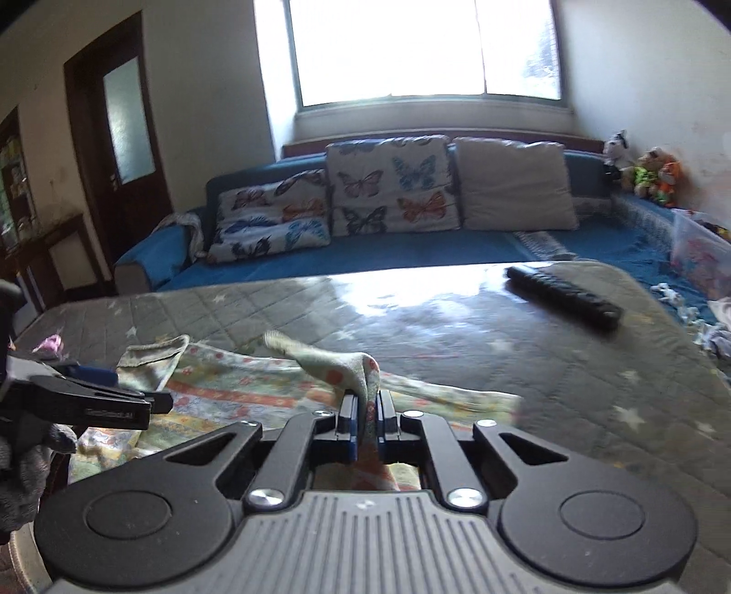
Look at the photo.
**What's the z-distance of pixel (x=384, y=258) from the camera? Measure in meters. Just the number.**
1.311

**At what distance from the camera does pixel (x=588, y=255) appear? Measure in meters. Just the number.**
1.146

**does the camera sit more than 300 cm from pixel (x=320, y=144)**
No

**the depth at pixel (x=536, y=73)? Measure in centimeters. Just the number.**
184.9

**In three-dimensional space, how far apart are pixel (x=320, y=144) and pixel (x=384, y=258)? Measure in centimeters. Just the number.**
98.7

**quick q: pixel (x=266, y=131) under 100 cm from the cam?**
No

